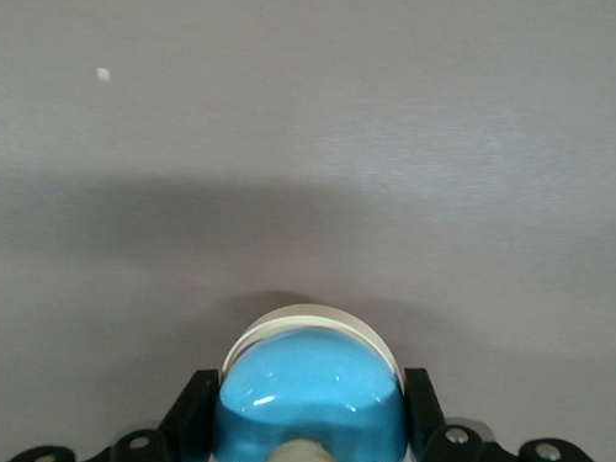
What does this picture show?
A shiny blue dome-shaped object with a pale rim sits between two black gripper fingers at the bottom, against a plain grey surface with soft shadows and a small white speck.
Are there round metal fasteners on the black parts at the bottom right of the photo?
Yes, there are.
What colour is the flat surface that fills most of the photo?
The surface is grey.
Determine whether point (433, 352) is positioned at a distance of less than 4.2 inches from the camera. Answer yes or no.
no
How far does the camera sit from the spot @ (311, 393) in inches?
5.0
